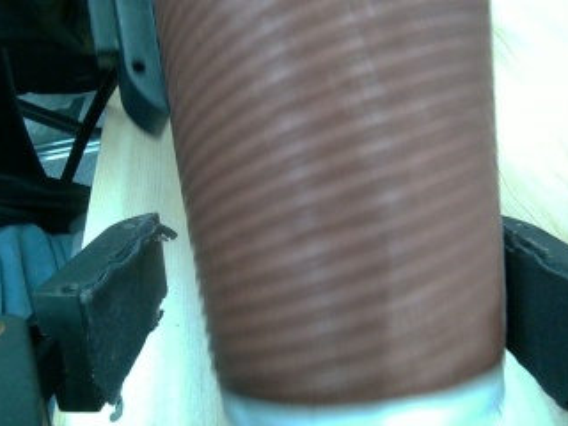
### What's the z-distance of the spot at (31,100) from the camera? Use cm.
130.4 cm

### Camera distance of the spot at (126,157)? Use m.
0.293 m

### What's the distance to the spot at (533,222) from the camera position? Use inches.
8.7 in

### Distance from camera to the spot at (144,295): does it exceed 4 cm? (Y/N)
Y

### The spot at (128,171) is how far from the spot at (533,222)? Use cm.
26.8 cm

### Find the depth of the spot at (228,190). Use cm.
6.6 cm

